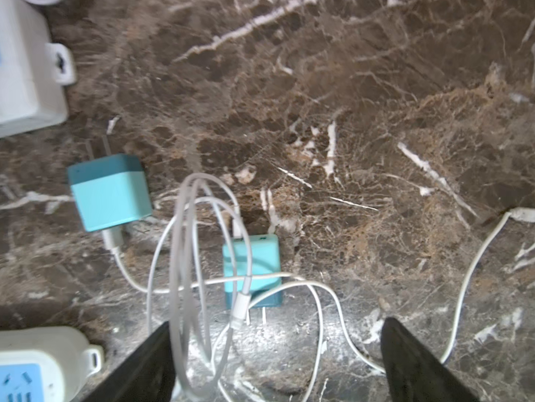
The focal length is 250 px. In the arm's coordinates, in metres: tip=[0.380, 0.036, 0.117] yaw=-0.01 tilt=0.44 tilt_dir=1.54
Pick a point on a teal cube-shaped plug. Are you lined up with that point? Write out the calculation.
Teal cube-shaped plug: at (109, 186)
Going straight down, the gripper lands at: (279, 264)
Offset right in the image ≈ -0.120 m
Offset up in the image ≈ 0.051 m
Image right, in the arm's axes = (cos(yaw), sin(yaw)) = (cos(-0.01), sin(-0.01)) = (1.000, -0.010)
Image up, in the arm's axes = (-sin(yaw), cos(yaw)) = (0.010, 1.000)
Move = offset right × image right + offset up × image up = -0.120 × (1.000, -0.010) + 0.051 × (0.010, 1.000) = (-0.119, 0.052) m
New position = tip + move = (0.380, 0.036) + (-0.119, 0.052) = (0.261, 0.088) m
Distance to move = √((-0.119)² + 0.052²) = 0.130 m
Lined up (within 0.02 m)? 0.130 ≥ 0.02, so no
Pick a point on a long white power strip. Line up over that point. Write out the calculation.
Long white power strip: at (20, 371)
Going straight down, the gripper lands at: (279, 264)
Offset right in the image ≈ -0.180 m
Offset up in the image ≈ -0.070 m
Image right, in the arm's axes = (cos(yaw), sin(yaw)) = (cos(-0.01), sin(-0.01)) = (1.000, -0.010)
Image up, in the arm's axes = (-sin(yaw), cos(yaw)) = (0.010, 1.000)
Move = offset right × image right + offset up × image up = -0.180 × (1.000, -0.010) + (-0.070) × (0.010, 1.000) = (-0.181, -0.068) m
New position = tip + move = (0.380, 0.036) + (-0.181, -0.068) = (0.199, -0.032) m
Distance to move = √((-0.181)² + (-0.068)²) = 0.193 m
Lined up already (within 0.02 m)? 0.193 ≥ 0.02, so no
